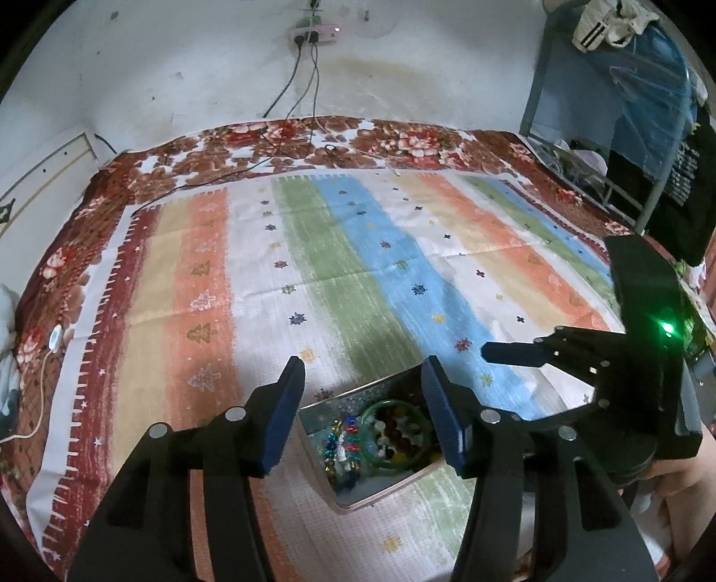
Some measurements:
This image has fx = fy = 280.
Input: So is the striped cloth near [358, 268] further from the camera than 110cm, would you say? Format: JSON
Output: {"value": false}
Input: Now find how far point [484, 459] is from the small rectangular metal box near [315, 410]. Measure in centimetres. Format: JSON
Output: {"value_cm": 17.8}
Input: Straight-line distance, the floral brown blanket near [313, 143] to the striped cloth near [358, 268], in centimetres? Format: JSON
Output: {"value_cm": 65.0}
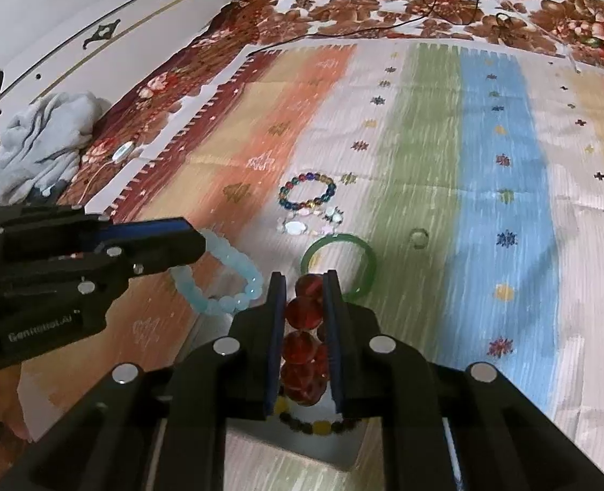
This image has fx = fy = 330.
Input: So is point [65, 122] further from the camera than 39cm, would you say? Format: JSON
Output: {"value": true}
Input: Now find how far point [102, 7] is from the small white box near [306, 446]. Measure in centimetres. Format: JSON
Output: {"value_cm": 111.9}
Input: Straight-line distance, point [39, 224] to point [65, 122], in centimetres? Format: JSON
Output: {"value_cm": 60.6}
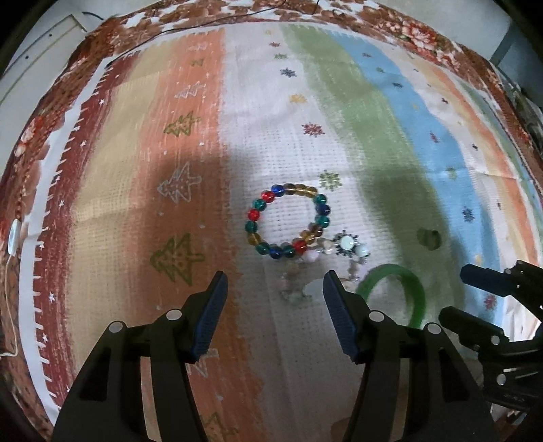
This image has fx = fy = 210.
Input: So is the striped cloth near [136, 143] further from the camera than 30cm, would you say? Format: JSON
Output: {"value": false}
Input: Now find how far point [237, 309] is from the striped cloth near [136, 143]. Measure in centimetres. Format: JSON
Output: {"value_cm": 19.5}
Input: Straight-line distance, point [225, 373] to point [279, 206], in centimetres? Format: JSON
Output: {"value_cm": 13.2}
